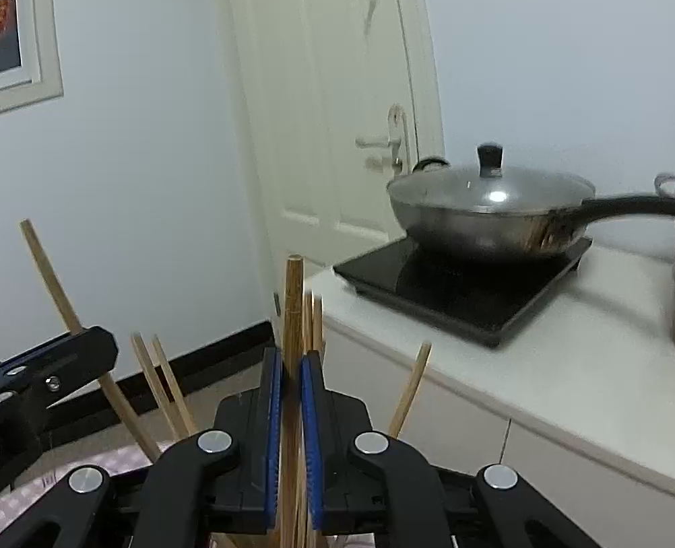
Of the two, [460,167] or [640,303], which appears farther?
[460,167]

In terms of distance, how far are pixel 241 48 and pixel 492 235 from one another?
1.329 meters

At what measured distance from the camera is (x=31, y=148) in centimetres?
112.2

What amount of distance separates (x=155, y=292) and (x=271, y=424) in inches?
64.53

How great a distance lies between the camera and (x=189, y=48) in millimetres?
1388

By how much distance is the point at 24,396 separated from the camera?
90mm

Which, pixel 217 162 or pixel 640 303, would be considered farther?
pixel 217 162

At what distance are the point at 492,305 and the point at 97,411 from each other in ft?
5.339

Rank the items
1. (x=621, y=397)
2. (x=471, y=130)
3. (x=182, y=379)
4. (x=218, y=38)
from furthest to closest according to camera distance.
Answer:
(x=182, y=379)
(x=218, y=38)
(x=471, y=130)
(x=621, y=397)

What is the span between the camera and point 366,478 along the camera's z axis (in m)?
0.076

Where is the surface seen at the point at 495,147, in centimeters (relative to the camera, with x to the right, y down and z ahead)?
(23.1, -17.8, 55.2)

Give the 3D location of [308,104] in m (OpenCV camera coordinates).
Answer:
(-0.082, -0.524, 1.214)

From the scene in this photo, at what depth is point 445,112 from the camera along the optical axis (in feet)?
2.811

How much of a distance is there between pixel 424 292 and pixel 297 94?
0.960m

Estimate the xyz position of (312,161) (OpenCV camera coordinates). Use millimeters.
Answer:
(-77, -358, 1303)

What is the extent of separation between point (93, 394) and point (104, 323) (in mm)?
317

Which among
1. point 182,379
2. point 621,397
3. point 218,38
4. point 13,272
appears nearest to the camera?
point 621,397

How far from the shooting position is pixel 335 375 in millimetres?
592

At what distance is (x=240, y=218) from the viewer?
5.635ft

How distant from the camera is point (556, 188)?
52.8 cm

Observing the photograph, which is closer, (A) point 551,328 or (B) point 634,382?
(B) point 634,382

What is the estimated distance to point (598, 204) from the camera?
14.54 inches

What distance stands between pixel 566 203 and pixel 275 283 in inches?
56.56
